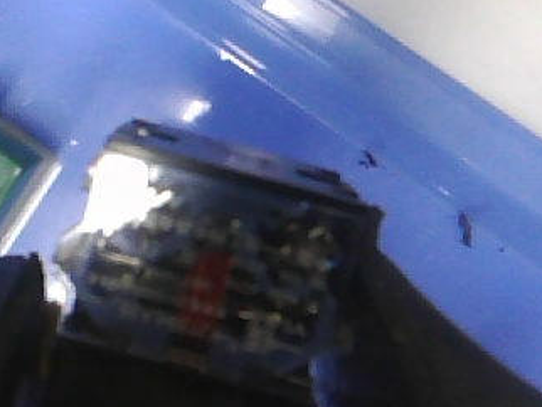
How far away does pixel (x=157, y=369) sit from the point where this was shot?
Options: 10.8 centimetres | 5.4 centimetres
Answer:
10.8 centimetres
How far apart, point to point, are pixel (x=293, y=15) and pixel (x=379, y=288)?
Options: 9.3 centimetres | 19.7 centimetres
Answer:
9.3 centimetres
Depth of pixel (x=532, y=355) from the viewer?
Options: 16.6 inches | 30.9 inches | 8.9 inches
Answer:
8.9 inches
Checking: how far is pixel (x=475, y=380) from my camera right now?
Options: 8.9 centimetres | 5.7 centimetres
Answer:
8.9 centimetres
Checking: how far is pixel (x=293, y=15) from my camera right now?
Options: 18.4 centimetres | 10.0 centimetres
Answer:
18.4 centimetres
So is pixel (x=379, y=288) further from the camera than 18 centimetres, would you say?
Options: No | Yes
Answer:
No
